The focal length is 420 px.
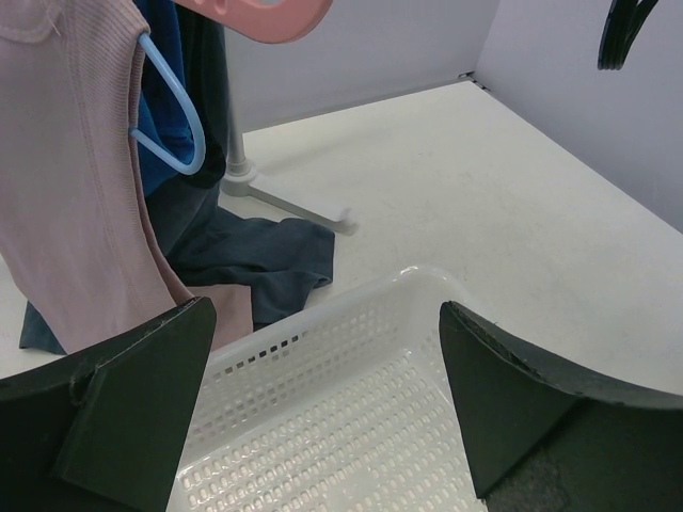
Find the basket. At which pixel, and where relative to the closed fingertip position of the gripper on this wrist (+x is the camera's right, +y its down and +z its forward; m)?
(342, 304), offset (0.007, 0.022, 0.232)

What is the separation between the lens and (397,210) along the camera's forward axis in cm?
62.7

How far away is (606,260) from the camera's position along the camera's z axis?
24.07 inches

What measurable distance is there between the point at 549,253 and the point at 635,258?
138mm

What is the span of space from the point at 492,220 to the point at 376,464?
1.324 feet

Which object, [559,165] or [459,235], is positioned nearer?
[459,235]

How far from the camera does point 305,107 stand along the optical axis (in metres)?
0.787

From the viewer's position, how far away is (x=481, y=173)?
711mm

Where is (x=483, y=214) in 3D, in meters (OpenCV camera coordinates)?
(0.222, -0.071, 0.644)

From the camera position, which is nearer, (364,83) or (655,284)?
(655,284)

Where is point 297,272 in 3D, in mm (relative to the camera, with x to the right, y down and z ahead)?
(-50, 14, 498)

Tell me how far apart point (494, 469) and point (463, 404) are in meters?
0.026

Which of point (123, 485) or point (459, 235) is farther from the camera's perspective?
point (459, 235)

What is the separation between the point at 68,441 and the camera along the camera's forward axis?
7.2 centimetres

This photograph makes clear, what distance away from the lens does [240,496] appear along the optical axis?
0.366m

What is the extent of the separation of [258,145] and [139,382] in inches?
25.09

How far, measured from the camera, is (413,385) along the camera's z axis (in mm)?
450

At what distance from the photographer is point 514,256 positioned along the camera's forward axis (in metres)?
0.595
